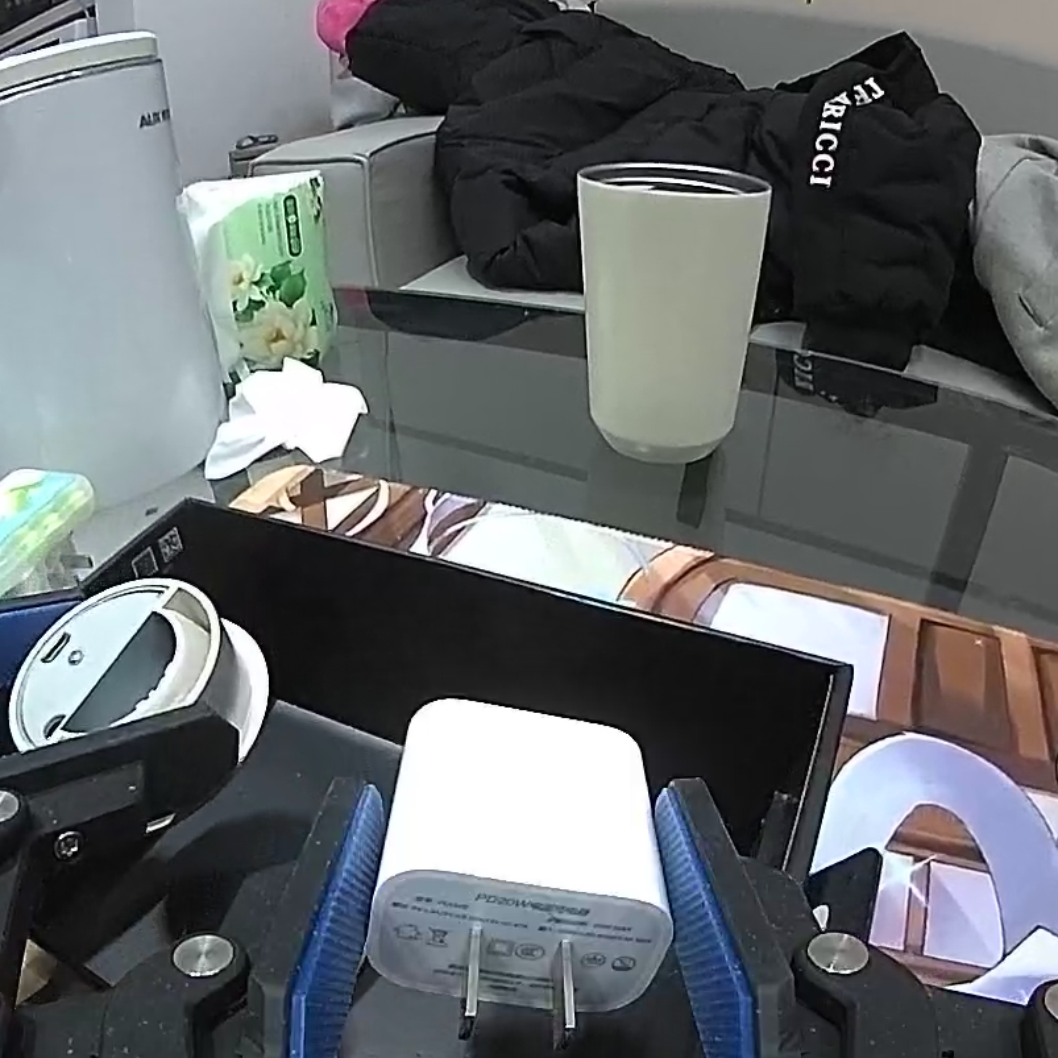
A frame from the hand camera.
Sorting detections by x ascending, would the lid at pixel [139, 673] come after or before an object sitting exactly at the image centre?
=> before
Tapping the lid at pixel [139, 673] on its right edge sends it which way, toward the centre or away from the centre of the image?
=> away from the centre
